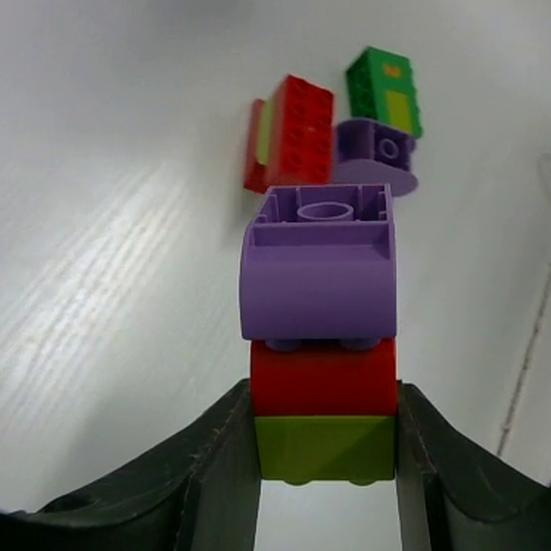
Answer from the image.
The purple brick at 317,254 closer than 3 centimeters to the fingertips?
No
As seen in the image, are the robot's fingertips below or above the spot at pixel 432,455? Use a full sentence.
In the image, the robot's fingertips are above the spot at pixel 432,455.
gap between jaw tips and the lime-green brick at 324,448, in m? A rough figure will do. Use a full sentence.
The Euclidean distance from the gripper fingertips to the lime-green brick at 324,448 is 0.02 meters.
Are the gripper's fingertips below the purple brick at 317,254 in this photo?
Yes.
